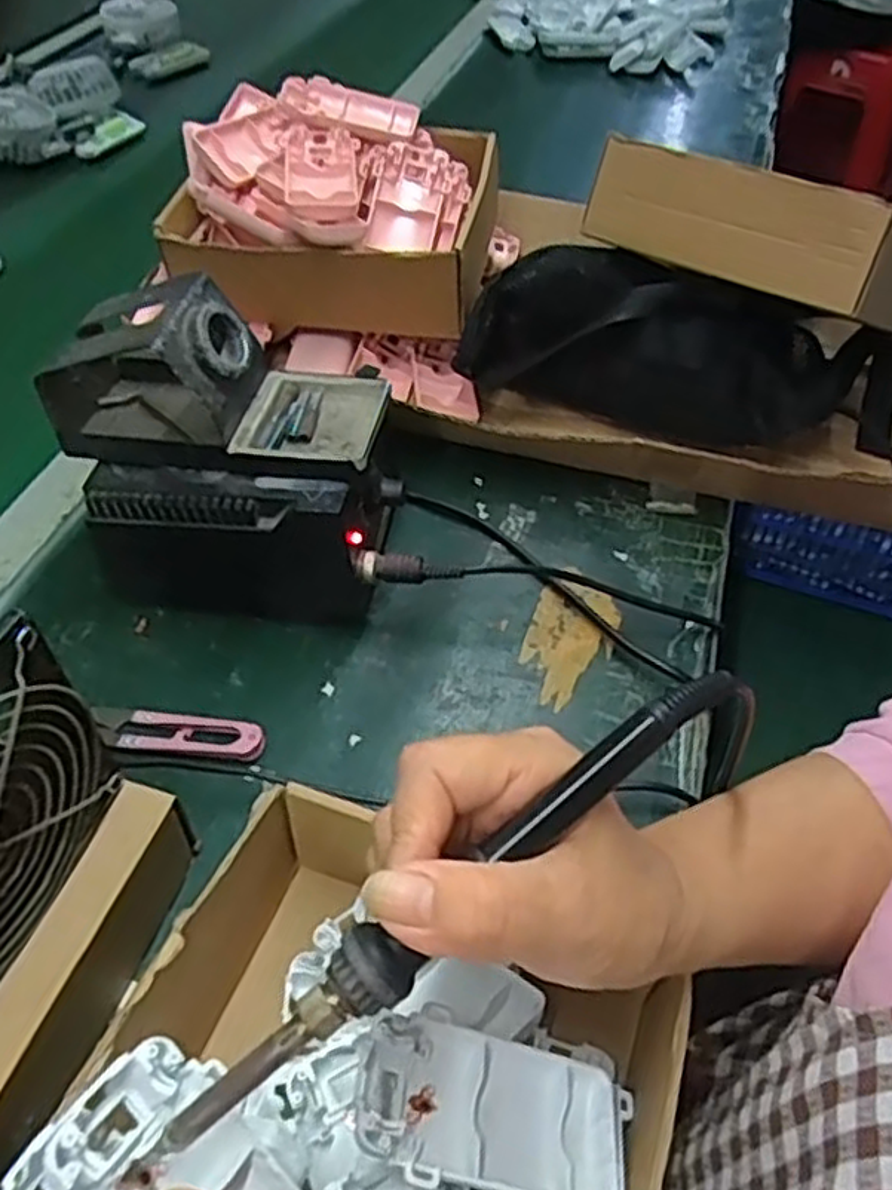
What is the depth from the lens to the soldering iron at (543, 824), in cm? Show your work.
Opposite edges: (166, 1127), (742, 742)
True size across the line of sight: about 19.7 cm
Size in the image = sqrt((742 - 166)^2 + (1127 - 742)^2) = 693 px
Focal length: about 890 px
Depth = focal length * true size / size in the image = 890 * 19.7 / 693 = 25.3 cm
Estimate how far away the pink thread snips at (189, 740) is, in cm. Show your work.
Opposite edges: (96, 725), (266, 740)
True size across the line of sight: about 8.6 cm
Size in the image = sqrt((266 - 96)^2 + (740 - 725)^2) = 171 px
Depth = focal length * true size / size in the image = 890 * 8.6 / 171 = 44.8 cm
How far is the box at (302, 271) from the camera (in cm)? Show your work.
Opposite edges: (152, 225), (493, 234)
True size across the line of sight: about 25.1 cm
Size in the image = sqrt((493 - 152)^2 + (234 - 225)^2) = 341 px
Depth = focal length * true size / size in the image = 890 * 25.1 / 341 = 65.5 cm
